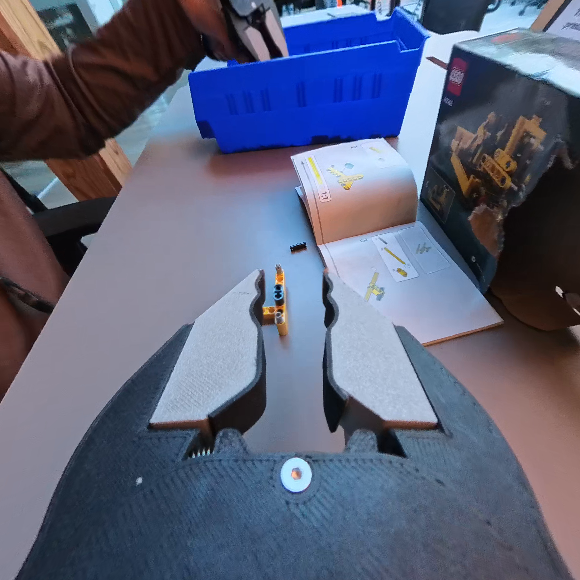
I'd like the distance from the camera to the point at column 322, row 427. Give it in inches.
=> 6.1
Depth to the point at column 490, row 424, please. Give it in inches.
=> 2.4
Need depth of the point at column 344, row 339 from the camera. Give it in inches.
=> 3.4
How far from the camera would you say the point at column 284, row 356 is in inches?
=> 7.4
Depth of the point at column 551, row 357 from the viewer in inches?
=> 6.3
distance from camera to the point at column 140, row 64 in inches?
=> 15.6
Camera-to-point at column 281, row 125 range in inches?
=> 14.4
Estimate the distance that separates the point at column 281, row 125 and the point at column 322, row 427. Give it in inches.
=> 14.9
